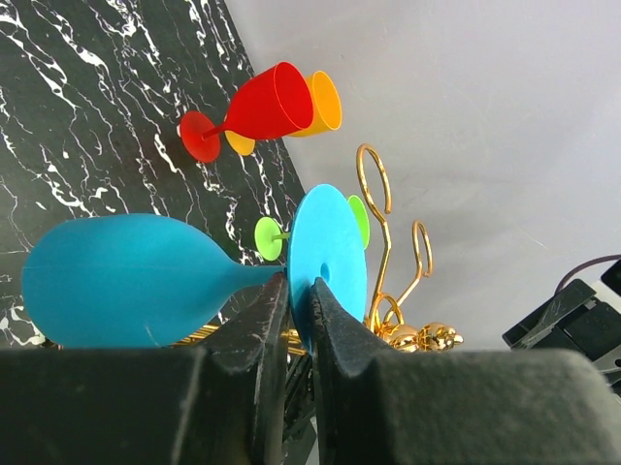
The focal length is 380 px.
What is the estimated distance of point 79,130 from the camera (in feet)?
1.281

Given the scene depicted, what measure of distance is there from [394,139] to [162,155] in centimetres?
40.8

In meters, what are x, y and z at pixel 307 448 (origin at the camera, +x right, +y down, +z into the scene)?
(0.006, 0.368, 0.652)

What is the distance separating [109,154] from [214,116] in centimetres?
20.0

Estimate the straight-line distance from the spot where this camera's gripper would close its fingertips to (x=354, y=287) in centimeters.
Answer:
3.9

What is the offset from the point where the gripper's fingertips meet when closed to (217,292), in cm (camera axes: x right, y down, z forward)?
(-4.0, 0.8, 3.4)

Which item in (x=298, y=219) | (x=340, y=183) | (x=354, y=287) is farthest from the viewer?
(x=340, y=183)

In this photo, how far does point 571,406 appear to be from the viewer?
30 mm

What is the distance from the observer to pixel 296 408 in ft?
2.026

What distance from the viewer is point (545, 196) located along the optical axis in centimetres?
63.3

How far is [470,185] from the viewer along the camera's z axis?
26.60 inches

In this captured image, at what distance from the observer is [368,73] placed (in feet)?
2.128

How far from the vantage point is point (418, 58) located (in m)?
0.606

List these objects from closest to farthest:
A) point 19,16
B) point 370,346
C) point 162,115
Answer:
point 370,346 → point 19,16 → point 162,115

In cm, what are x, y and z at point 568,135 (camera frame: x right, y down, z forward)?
(40.5, -15.4, 57.4)

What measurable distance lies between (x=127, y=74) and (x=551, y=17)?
22.24 inches

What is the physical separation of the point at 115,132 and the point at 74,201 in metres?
0.100

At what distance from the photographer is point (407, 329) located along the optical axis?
0.785 feet

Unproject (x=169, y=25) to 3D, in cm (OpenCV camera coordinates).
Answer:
(-18.6, -29.1, 52.1)

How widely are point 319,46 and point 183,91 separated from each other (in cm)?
26.7

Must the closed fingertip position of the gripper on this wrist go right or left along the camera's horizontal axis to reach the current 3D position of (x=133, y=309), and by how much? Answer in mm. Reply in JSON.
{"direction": "left", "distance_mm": 82}

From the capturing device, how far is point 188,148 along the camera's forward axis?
1.696 ft

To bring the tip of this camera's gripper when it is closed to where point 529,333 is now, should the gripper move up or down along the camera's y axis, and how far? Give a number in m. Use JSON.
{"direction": "down", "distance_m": 0.076}

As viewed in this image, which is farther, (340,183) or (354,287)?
(340,183)

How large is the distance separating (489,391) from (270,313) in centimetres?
7.4

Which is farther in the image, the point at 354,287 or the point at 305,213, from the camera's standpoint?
the point at 354,287

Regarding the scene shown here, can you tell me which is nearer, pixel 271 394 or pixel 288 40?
pixel 271 394
